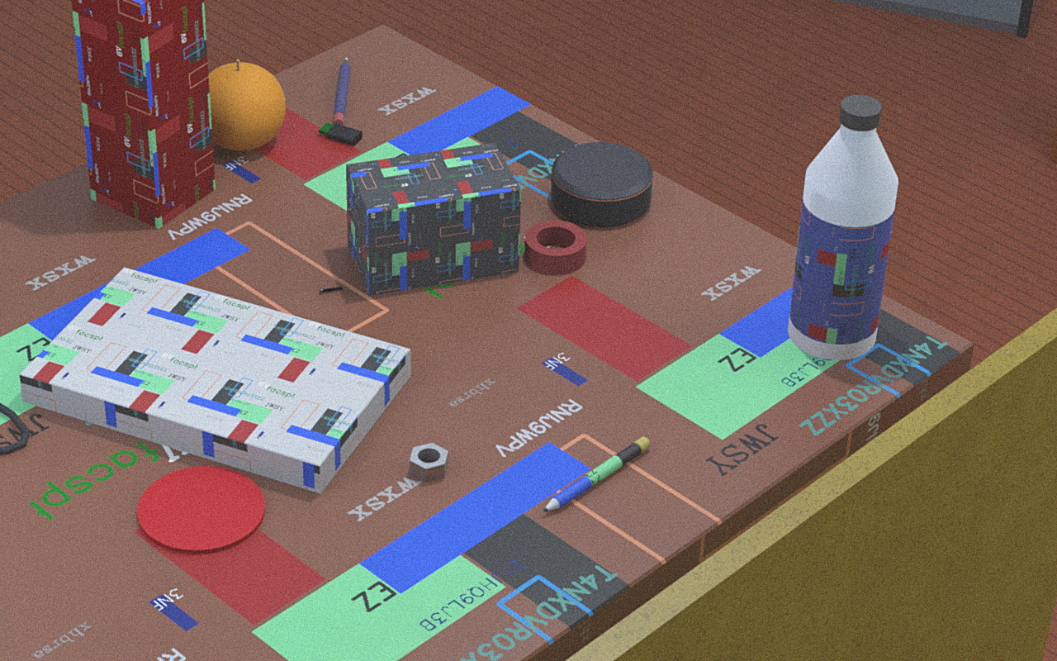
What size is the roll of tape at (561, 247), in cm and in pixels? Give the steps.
Physical size ≈ 5.0 cm
Endpoints: (524, 247), (585, 247)
Size in the image = 585 - 524 = 61 px
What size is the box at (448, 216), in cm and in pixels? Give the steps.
Physical size ≈ 14.2 cm
Endpoints: (348, 231), (520, 206)
Size in the image = sqrt((520 - 348)^2 + (231 - 206)^2) = 174 px
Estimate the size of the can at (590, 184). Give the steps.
Physical size ≈ 8.4 cm
Endpoints: (551, 184), (651, 184)
Size in the image = 651 - 551 = 100 px
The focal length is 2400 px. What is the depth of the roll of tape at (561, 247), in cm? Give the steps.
Depth = focal length * physical size / size in the image = 2400 * 5.0 / 61 = 196.7 cm
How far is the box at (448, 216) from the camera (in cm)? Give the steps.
Depth = focal length * physical size / size in the image = 2400 * 14.2 / 174 = 195.9 cm
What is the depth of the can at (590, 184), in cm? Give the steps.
Depth = focal length * physical size / size in the image = 2400 * 8.4 / 100 = 201.6 cm
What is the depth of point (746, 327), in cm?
189.8
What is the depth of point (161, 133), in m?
1.939
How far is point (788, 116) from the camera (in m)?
3.488
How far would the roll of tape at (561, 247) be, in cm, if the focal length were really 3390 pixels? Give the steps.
Depth = focal length * physical size / size in the image = 3390 * 5.0 / 61 = 277.9 cm
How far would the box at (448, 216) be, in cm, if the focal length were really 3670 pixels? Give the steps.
Depth = focal length * physical size / size in the image = 3670 * 14.2 / 174 = 299.5 cm
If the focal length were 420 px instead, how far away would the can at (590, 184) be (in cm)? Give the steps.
Depth = focal length * physical size / size in the image = 420 * 8.4 / 100 = 35.3 cm
